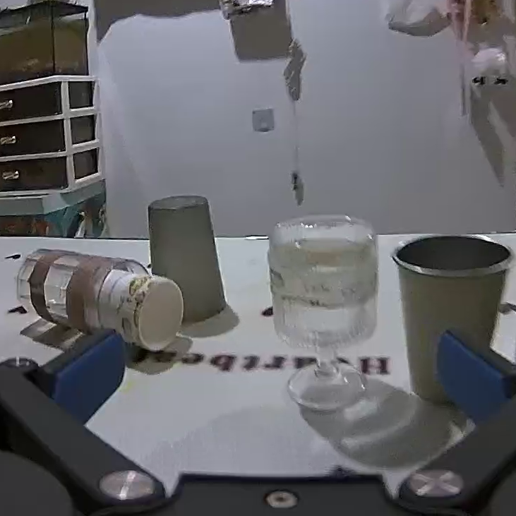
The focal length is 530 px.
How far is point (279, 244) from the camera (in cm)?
34.6
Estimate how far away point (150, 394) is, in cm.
38.0
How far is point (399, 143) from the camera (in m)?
1.30
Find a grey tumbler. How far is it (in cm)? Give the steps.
Pixel: (182, 241)
Edges: (173, 196), (194, 321)
Size in pixels = sqrt((194 - 173)^2 + (321 - 196)^2) = 127 px
Actual size: about 12.6 cm
Depth = focal length * actual size / size in pixels = 530 * 12.6 / 127 = 52.6 cm
